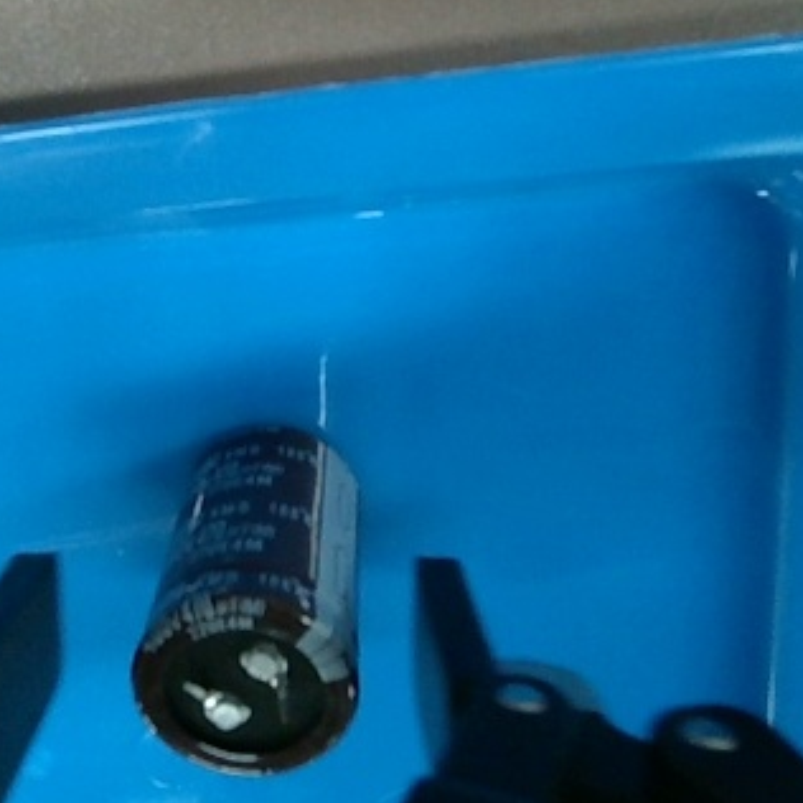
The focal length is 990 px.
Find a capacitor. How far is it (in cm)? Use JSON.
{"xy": [245, 677], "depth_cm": 12.8}
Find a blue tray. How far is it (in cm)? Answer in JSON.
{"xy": [684, 344], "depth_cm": 16.0}
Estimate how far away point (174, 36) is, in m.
0.15
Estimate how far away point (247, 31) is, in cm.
15.0
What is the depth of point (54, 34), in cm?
15.2
